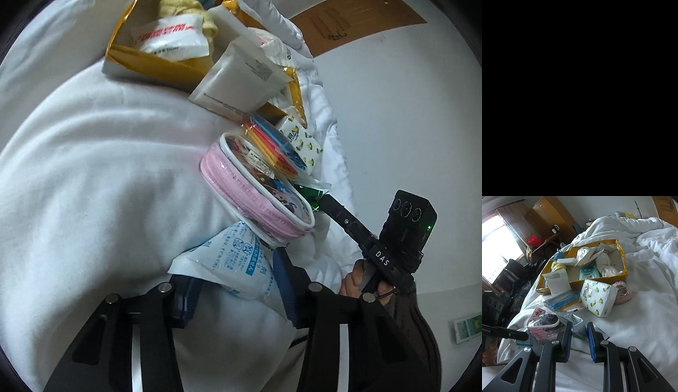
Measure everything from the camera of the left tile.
In the real scene, the white-and-blue soft pack at x=238, y=265 and the pink zip pouch at x=256, y=193 are separated by 46 mm, point to point.
The segment joining the spot at pixel x=123, y=210 and the spot at pixel x=270, y=287 has a length of 95 mm.
The real-world distance between the spot at pixel x=193, y=146 and the spot at pixel x=358, y=145 is approximately 1650 mm.
Ranking the spot at pixel x=193, y=146 and the white-and-blue soft pack at x=238, y=265 by depth, the farther comes out as the spot at pixel x=193, y=146.
Seen from the camera, of the spot at pixel x=123, y=210 and the spot at pixel x=284, y=216 the further one is the spot at pixel x=284, y=216.
